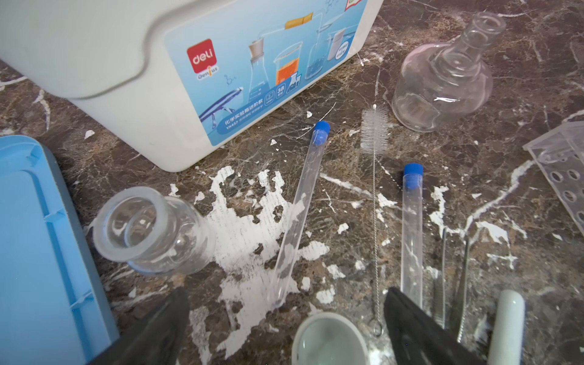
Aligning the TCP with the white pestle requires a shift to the right.
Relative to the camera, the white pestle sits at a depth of 146 millimeters.
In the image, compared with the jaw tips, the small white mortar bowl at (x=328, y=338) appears lower.
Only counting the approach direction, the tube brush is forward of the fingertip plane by 138 millimeters.
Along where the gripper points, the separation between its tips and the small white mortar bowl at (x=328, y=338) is 12 millimeters.
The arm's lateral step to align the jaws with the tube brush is 92 millimeters to the right.
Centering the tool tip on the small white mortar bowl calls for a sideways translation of 29 millimeters to the right.
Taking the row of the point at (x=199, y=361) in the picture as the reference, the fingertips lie above it.
